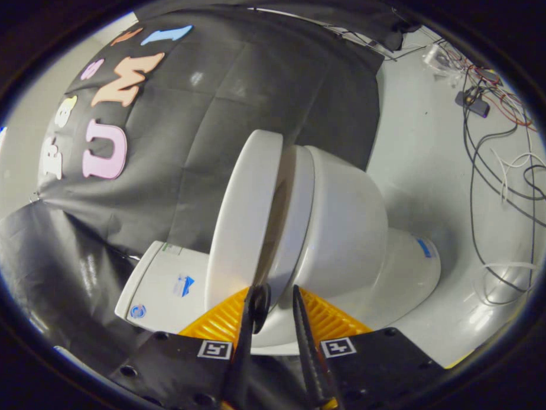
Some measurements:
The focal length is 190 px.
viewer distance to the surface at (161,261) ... 46.5cm
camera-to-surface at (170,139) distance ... 62.5cm
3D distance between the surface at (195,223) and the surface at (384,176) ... 77.5cm
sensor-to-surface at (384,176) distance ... 62.6cm
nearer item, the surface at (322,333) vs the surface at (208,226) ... the surface at (322,333)
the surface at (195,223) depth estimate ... 75.9cm
